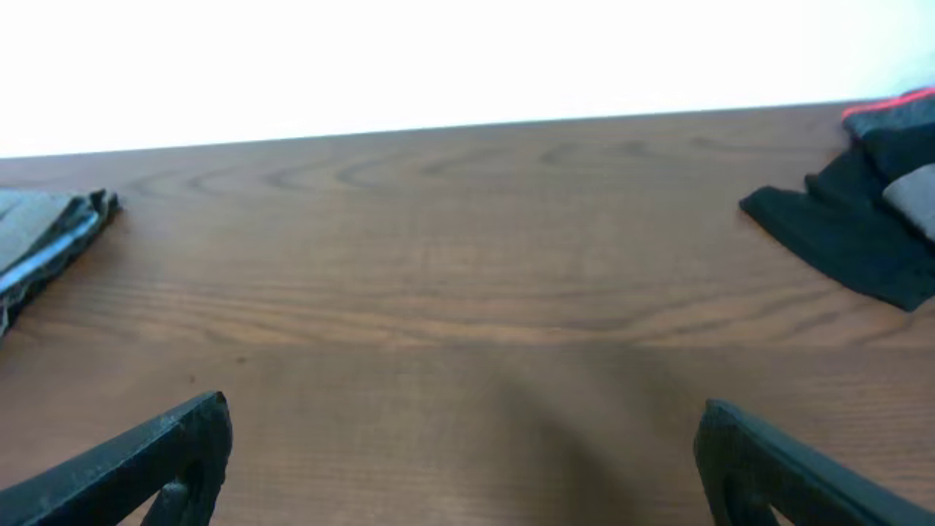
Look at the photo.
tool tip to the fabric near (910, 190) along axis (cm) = 28.4
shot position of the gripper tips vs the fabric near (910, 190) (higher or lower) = lower
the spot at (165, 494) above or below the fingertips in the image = below
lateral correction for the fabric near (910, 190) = right
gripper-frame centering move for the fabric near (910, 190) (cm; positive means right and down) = 34.4, 3.0
